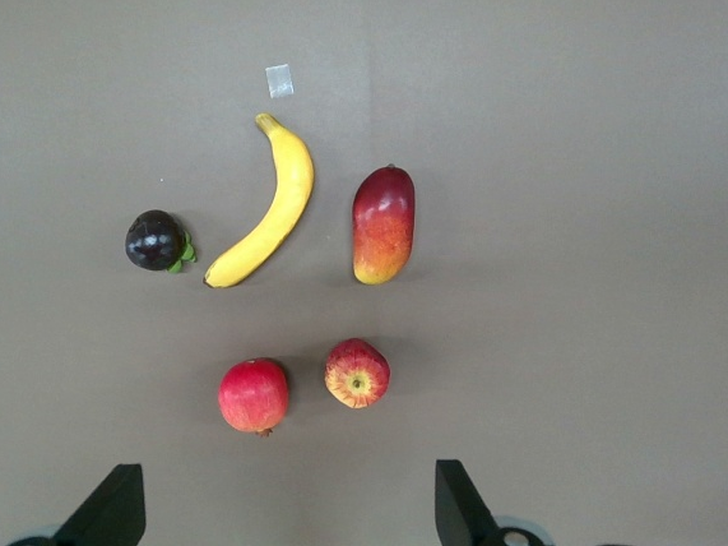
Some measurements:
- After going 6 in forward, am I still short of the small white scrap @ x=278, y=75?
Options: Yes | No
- Yes
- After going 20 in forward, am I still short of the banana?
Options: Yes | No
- No
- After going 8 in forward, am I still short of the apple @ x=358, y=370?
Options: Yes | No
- Yes
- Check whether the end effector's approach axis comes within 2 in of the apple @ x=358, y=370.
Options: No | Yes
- No
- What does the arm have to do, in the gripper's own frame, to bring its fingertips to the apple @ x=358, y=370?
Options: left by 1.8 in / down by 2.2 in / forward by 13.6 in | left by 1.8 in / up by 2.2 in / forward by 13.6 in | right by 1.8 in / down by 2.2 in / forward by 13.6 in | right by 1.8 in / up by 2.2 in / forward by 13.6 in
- right by 1.8 in / down by 2.2 in / forward by 13.6 in
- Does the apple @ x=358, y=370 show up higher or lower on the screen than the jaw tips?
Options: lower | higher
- higher
